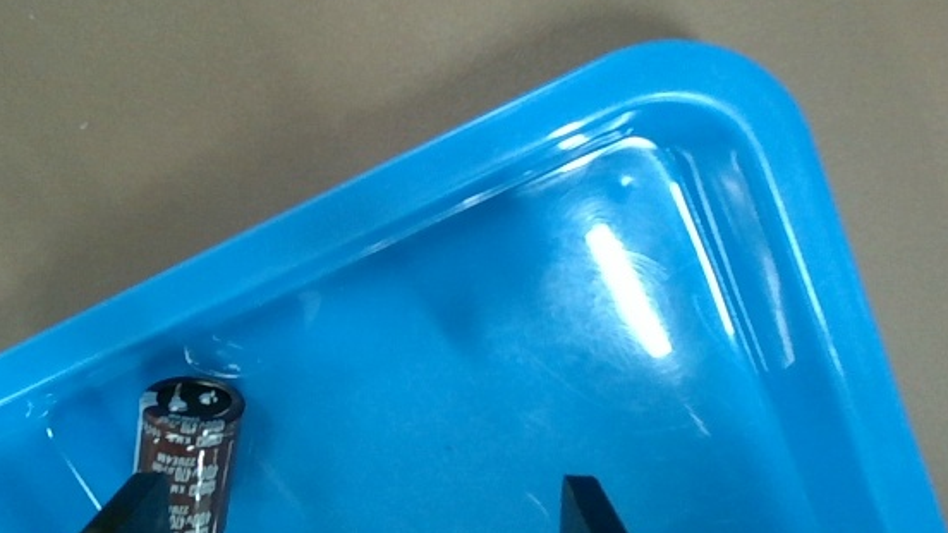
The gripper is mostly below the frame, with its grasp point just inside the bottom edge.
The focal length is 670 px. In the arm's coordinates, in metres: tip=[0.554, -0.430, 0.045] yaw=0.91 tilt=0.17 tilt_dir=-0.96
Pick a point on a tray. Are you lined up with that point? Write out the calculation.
Tray: at (368, 210)
Where the gripper would land: (381, 419)
Error right in the image ≈ 0.002 m
Error up in the image ≈ 0.072 m
Image right, in the arm's axes = (cos(yaw), sin(yaw)) = (cos(0.91), sin(0.91)) = (0.614, 0.790)
Image up, in the arm's axes = (-sin(yaw), cos(yaw)) = (-0.790, 0.614)
Move = error right × image right + error up × image up = 0.002 × (0.614, 0.790) + 0.072 × (-0.790, 0.614) = (-0.056, 0.046) m
Goal = tip + move = (0.554, -0.430) + (-0.056, 0.046) = (0.498, -0.384) m
Distance to move = √((-0.056)² + 0.046²) = 0.072 m
Lined up (within 0.02 m)? 0.072 ≥ 0.02, so no
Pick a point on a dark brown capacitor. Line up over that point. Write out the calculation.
Dark brown capacitor: at (189, 461)
Where the gripper would land: (381, 419)
Error right in the image ≈ -0.053 m
Error up in the image ≈ -0.001 m
Image right, in the arm's axes = (cos(yaw), sin(yaw)) = (cos(0.91), sin(0.91)) = (0.614, 0.790)
Image up, in the arm's axes = (-sin(yaw), cos(yaw)) = (-0.790, 0.614)
Move = error right × image right + error up × image up = -0.053 × (0.614, 0.790) + (-0.001) × (-0.790, 0.614) = (-0.032, -0.042) m
Goal = tip + move = (0.554, -0.430) + (-0.032, -0.042) = (0.522, -0.472) m
Distance to move = √((-0.032)² + (-0.042)²) = 0.053 m
Lined up before the move (within 0.02 m)? 0.053 ≥ 0.02, so no
